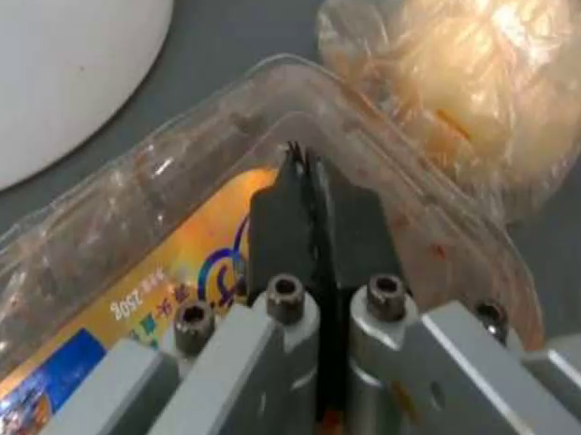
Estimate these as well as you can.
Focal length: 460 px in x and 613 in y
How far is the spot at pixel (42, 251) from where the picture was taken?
around 16.0 cm
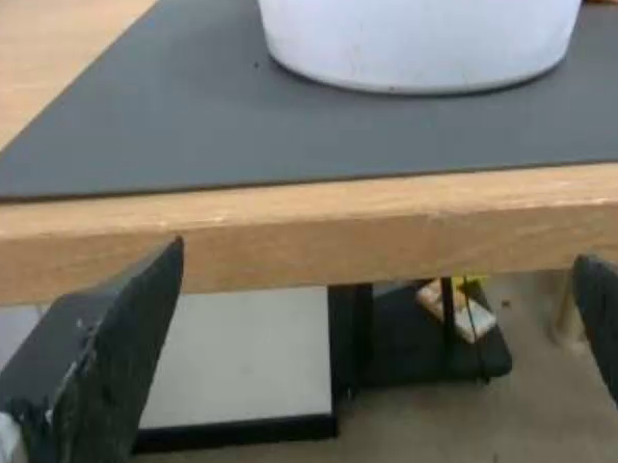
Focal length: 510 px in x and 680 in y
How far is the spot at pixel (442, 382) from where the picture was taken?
around 125.3 cm
